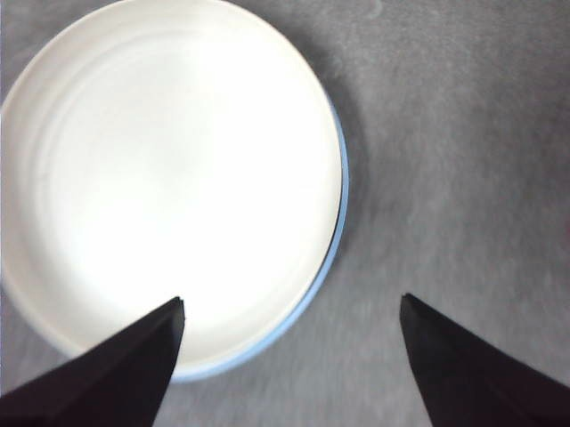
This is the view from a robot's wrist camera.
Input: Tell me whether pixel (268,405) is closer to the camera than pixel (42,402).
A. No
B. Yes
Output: A. No
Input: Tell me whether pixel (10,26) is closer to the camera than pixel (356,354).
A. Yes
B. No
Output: B. No
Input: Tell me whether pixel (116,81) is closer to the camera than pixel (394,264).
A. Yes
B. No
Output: B. No
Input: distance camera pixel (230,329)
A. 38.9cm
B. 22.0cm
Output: B. 22.0cm
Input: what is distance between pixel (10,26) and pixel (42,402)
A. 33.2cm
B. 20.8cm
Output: A. 33.2cm
